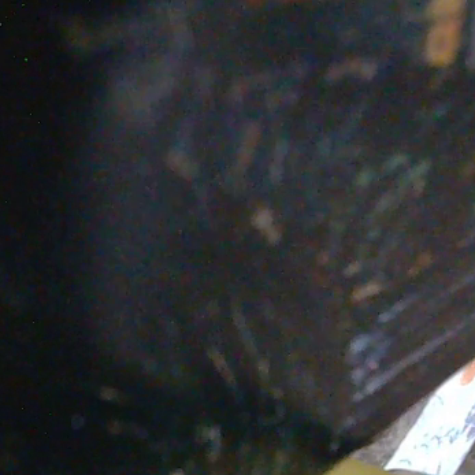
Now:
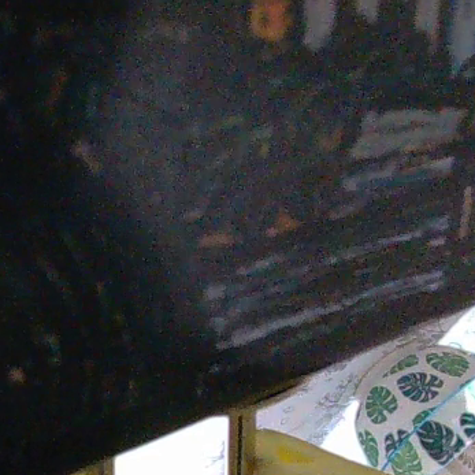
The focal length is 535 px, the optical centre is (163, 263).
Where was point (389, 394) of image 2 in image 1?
out of view
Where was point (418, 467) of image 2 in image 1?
out of view
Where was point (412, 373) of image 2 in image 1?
out of view
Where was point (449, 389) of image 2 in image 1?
out of view
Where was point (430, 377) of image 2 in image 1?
out of view
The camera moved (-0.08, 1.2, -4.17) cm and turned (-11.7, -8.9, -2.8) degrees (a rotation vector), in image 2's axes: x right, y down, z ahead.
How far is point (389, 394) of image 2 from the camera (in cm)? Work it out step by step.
Same point in image 1: out of view, so can't triangulate
Estimated depth ≈ 32.6 cm
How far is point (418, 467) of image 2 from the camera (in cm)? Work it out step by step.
Same point in image 1: out of view, so can't triangulate
Estimated depth ≈ 37.9 cm
